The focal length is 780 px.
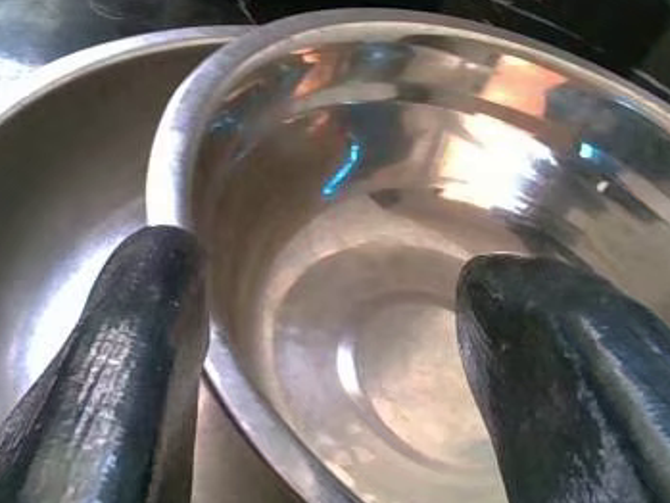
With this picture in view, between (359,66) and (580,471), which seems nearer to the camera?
(580,471)

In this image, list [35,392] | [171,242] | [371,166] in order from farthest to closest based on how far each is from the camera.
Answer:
[371,166]
[171,242]
[35,392]

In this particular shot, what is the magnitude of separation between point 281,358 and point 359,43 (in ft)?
0.23

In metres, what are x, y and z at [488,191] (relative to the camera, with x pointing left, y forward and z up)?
(-0.036, 0.192, 0.015)

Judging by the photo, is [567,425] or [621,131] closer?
[567,425]

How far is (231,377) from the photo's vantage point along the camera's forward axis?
105 mm

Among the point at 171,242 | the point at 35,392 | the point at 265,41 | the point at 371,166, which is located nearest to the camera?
the point at 35,392

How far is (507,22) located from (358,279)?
189 millimetres

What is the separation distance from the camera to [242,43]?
15.3 centimetres

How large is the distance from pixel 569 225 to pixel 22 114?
13.0 cm

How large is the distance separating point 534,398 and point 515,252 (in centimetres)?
11.2

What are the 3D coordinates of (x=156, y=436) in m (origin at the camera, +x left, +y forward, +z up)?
(0.014, 0.060, -0.015)

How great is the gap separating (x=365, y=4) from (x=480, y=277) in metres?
0.23

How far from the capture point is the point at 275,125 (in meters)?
0.16

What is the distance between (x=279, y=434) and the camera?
0.328ft

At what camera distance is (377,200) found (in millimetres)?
188

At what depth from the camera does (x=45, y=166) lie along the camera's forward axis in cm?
16.2

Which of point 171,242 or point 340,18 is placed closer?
point 171,242

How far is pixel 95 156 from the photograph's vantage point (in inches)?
6.79

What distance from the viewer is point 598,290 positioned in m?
0.08

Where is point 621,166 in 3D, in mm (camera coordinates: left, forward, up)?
(-66, 189, 20)

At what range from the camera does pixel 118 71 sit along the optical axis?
17.7cm
